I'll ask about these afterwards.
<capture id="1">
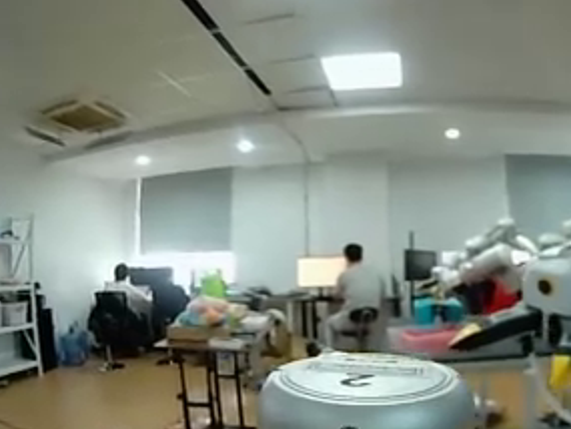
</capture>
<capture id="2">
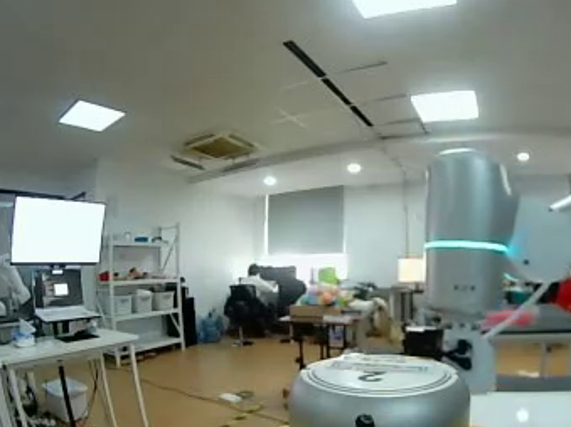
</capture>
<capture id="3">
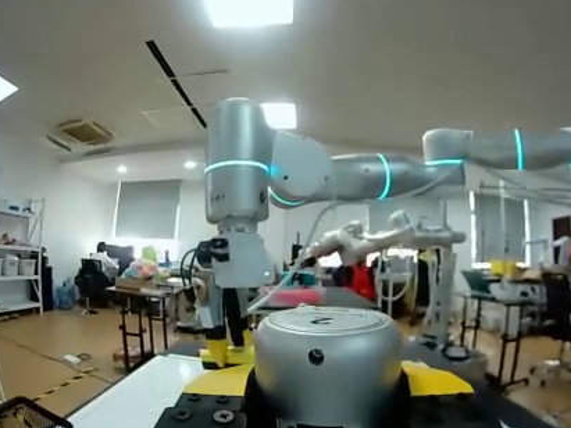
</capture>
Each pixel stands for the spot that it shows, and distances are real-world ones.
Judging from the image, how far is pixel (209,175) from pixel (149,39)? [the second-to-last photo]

About 3.18 meters.

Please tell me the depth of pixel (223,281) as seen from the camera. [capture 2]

Close to 5.72 meters.

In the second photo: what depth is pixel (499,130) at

It's about 3.45 meters away.

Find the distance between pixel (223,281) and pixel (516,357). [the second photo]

Just about 4.43 meters.

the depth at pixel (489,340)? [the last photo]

Maybe 2.50 meters.

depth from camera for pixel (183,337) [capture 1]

Roughly 2.08 meters from the viewpoint.

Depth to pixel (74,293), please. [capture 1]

Depth: 4.90 meters.

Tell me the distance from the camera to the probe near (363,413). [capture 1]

It's about 0.07 meters away.

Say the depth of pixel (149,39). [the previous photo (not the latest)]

Estimated at 2.25 meters.

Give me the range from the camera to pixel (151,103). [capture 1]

The camera is 3.79 meters from pixel (151,103).

